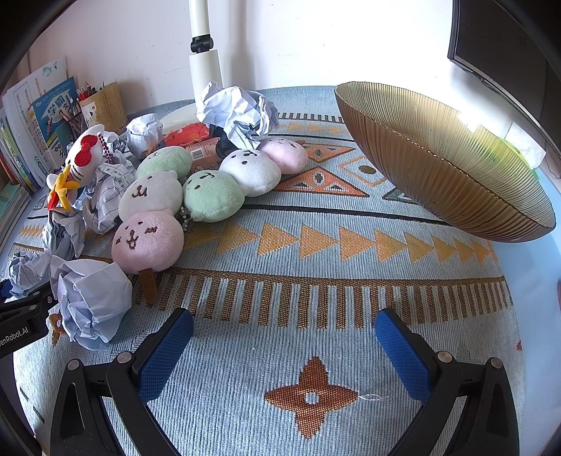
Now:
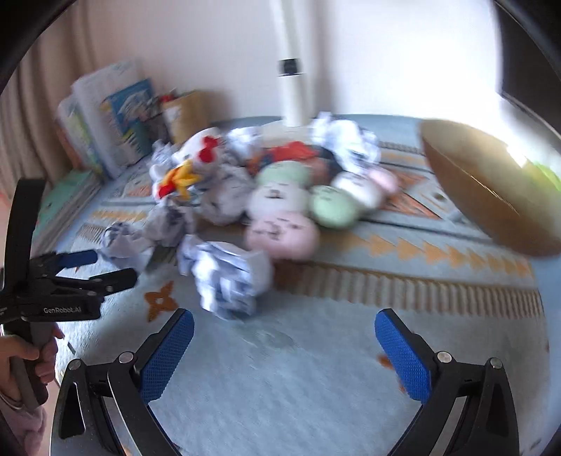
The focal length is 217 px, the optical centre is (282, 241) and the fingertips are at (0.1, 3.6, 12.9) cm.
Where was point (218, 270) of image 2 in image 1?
[66, 295]
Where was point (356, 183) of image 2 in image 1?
[242, 162]
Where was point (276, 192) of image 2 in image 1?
[140, 189]
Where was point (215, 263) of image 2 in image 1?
[65, 286]
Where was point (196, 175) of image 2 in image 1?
[72, 182]
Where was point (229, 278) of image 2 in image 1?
[73, 304]
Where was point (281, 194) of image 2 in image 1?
[143, 190]
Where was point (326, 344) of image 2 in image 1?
[195, 375]
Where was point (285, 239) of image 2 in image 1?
[138, 246]
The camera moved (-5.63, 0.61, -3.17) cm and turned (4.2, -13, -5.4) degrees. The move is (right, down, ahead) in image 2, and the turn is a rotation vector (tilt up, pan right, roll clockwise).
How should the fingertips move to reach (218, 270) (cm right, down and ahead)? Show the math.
Match in image 1: (66, 295)
Lens distortion: too large to triangulate
Depth ≈ 11.8 cm
Right of the camera = (x − centre x) × depth / focal length = (218 − 282) × 11.8 / 217 = -3.5 cm
Down from the camera = (y − centre y) × depth / focal length = (270 − 241) × 11.8 / 217 = 1.6 cm
From the fingertips = (right, down, depth) − fingertips = (-3.5, 1.6, 11.8) − (0.1, 3.6, 12.9) = (-3.6, -2.0, -1.1) cm
Is that point where the fingertips would close? no
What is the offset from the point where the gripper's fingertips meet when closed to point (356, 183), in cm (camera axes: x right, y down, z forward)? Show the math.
Match in image 1: (242, 162)
Lens distortion: too large to triangulate
Depth ≈ 18.4 cm
Right of the camera ≈ 6.7 cm
Down from the camera ≈ -5.2 cm
From the fingertips = (right, down, depth) − fingertips = (6.7, -5.2, 18.4) − (0.1, 3.6, 12.9) = (6.6, -8.8, 5.5) cm
Is that point where the fingertips would close? no
